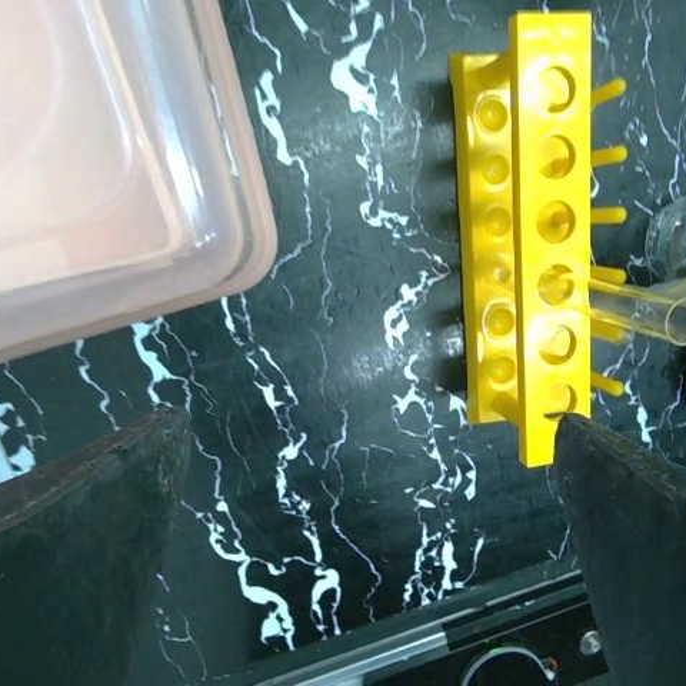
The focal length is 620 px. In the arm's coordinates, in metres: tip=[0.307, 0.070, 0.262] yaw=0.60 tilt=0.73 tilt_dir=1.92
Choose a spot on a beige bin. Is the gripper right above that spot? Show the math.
Beige bin: pixel (47, 213)
Where the gripper would land: (288, 310)
Offset right in the picture ≈ -0.126 m
Offset up in the picture ≈ 0.057 m
Picture right, in the arm's axes = (cos(yaw), sin(yaw)) = (cos(0.60), sin(0.60)) = (0.825, 0.565)
Picture up, in the arm's axes = (-sin(yaw), cos(yaw)) = (-0.565, 0.825)
Move = offset right · picture right + offset up · picture up = -0.126 · (0.825, 0.565) + 0.057 · (-0.565, 0.825) = (-0.136, -0.024) m
Goal = tip + move = (0.307, 0.070) + (-0.136, -0.024) = (0.171, 0.046) m
Length of the move = √((-0.136)² + (-0.024)²) = 0.138 m
Lined up (within 0.02 m)? 0.138 ≥ 0.02, so no
